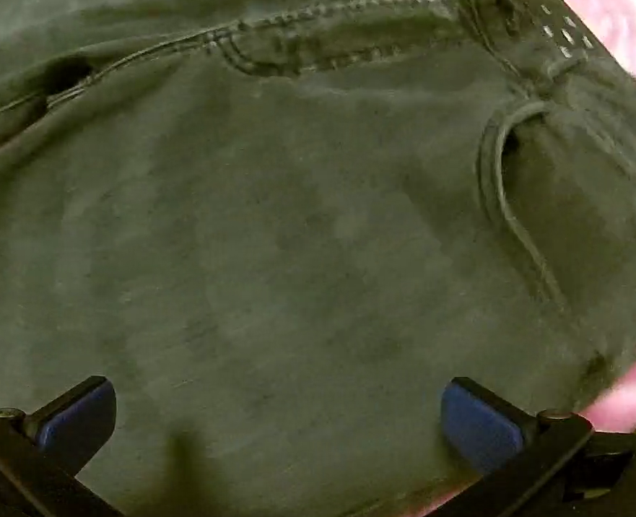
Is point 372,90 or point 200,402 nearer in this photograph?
point 200,402

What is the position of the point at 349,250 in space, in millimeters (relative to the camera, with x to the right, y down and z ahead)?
(13, -3, 221)

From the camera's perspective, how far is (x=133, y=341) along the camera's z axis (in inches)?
8.43

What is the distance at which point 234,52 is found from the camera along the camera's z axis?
0.251 meters

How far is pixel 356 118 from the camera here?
242 millimetres

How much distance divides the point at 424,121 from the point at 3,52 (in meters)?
0.257

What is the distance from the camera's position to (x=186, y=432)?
198mm

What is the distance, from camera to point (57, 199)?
0.239 m

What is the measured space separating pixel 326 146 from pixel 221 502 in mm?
159

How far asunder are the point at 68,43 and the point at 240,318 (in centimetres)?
19.5

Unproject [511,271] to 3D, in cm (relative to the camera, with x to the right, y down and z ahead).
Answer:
(8.0, 0.6, 21.2)

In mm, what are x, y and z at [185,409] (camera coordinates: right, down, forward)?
(-52, 60, 202)

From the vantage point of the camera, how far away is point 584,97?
9.34 inches

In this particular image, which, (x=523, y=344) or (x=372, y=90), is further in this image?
(x=372, y=90)

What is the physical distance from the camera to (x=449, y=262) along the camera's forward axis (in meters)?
0.217

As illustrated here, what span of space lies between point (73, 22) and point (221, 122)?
13.2cm

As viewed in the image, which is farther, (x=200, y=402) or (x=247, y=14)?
(x=247, y=14)

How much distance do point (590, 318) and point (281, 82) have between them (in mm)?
178

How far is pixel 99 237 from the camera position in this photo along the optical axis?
23.2 cm

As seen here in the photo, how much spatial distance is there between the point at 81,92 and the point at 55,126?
0.075ft

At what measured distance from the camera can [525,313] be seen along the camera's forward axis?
0.678ft
